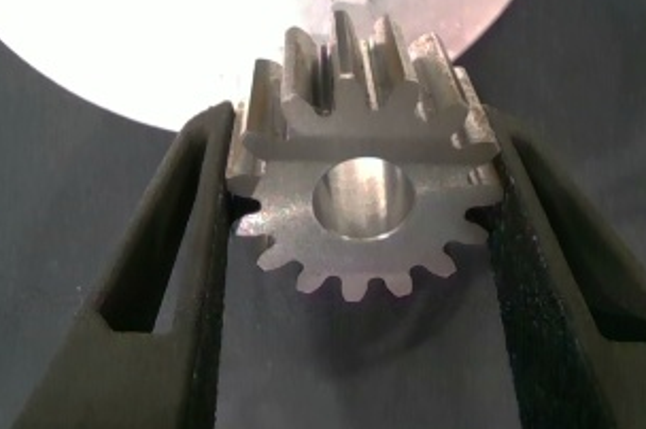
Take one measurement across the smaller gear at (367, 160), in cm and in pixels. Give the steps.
True size ≈ 4.0 cm
Edge pixels: (235, 134), (499, 186)
Size in the image = √((499 − 235)² + (186 − 134)²) = 269 px
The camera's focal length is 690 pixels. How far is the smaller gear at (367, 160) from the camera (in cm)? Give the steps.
Depth = focal length × true size ÷ size in the image = 690 × 4.0 ÷ 269 = 10.3 cm
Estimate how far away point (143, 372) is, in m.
0.073
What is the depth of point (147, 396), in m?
0.071
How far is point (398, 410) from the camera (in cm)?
21.8
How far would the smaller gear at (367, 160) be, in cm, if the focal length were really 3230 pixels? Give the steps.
Depth = focal length × true size ÷ size in the image = 3230 × 4.0 ÷ 269 = 48.0 cm
